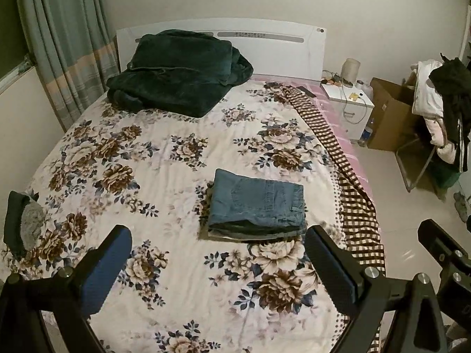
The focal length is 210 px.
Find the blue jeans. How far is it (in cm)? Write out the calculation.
Position in the image: (257, 205)
Endpoints: (254, 241), (263, 179)
Size in the image = sqrt((263 - 254)^2 + (241 - 179)^2) = 63 px
Actual size: about 21.3 cm
Depth = focal length * actual size / size in the image = 210 * 21.3 / 63 = 71.0 cm
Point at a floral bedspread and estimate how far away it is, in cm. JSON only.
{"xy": [152, 179], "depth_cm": 87.5}
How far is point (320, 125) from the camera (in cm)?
109.1
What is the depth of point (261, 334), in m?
0.470
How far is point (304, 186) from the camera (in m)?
0.817
